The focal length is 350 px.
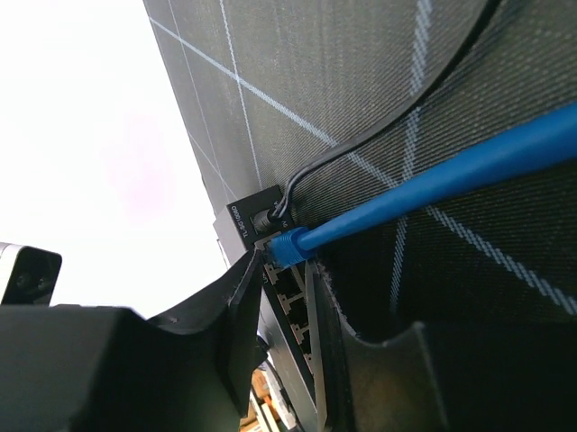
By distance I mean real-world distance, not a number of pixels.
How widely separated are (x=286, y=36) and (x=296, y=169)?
0.048m

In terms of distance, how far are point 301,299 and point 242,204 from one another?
0.161 ft

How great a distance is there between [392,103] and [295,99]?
45 mm

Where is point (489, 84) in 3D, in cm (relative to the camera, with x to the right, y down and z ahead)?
(2.8, -1.9, 5.0)

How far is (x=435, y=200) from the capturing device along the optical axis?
2.41 inches

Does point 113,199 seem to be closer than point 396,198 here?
No

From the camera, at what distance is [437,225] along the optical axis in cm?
7.2

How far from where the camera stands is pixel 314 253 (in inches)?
4.93

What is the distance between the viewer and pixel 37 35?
31.8 centimetres

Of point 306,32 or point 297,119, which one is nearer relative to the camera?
point 306,32

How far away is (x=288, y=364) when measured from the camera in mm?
176

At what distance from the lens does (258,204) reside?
15.5 cm

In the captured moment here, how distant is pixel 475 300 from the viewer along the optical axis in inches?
2.77

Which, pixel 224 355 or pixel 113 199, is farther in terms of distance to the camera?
pixel 113 199

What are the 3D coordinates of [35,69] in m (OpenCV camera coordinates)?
(-0.241, -0.138, 0.331)

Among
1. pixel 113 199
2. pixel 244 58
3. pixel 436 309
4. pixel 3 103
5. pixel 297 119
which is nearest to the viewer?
pixel 436 309

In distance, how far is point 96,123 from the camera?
38.0cm

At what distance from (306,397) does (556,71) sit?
158mm

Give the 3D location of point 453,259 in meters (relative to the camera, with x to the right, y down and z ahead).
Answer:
(0.033, 0.009, 0.072)

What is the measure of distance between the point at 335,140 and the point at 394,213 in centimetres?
3.3

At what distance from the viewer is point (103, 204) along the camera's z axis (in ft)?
1.424

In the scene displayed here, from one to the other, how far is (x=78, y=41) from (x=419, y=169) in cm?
38.1

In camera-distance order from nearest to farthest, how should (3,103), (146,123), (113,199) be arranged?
(3,103), (146,123), (113,199)
